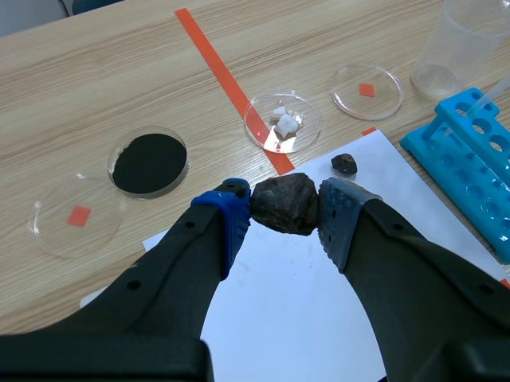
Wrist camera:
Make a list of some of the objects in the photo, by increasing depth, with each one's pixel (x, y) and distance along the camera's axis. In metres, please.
- white paper sheet: [283, 311], 0.282 m
- clear plastic beaker: [467, 33], 0.322 m
- petri dish: [76, 218], 0.322 m
- orange square sticker: [79, 216], 0.323 m
- blue test tube rack: [468, 156], 0.341 m
- black powder: [152, 161], 0.347 m
- orange tape strip: [282, 165], 0.351 m
- petri dish: [260, 123], 0.376 m
- petri dish: [363, 91], 0.401 m
- orange square sticker: [365, 89], 0.403 m

